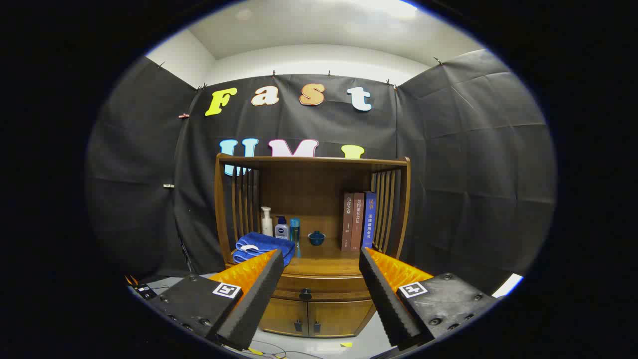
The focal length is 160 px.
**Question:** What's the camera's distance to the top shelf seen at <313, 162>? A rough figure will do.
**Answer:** Approx. 18 inches.

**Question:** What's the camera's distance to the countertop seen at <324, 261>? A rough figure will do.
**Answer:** Approx. 20 inches.

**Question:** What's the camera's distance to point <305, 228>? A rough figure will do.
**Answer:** Approx. 30 inches.

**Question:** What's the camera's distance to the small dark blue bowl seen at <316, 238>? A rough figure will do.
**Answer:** Approx. 26 inches.

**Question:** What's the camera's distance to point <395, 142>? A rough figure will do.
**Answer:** Approx. 45 inches.

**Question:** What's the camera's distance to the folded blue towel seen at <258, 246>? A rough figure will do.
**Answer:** Approx. 19 inches.

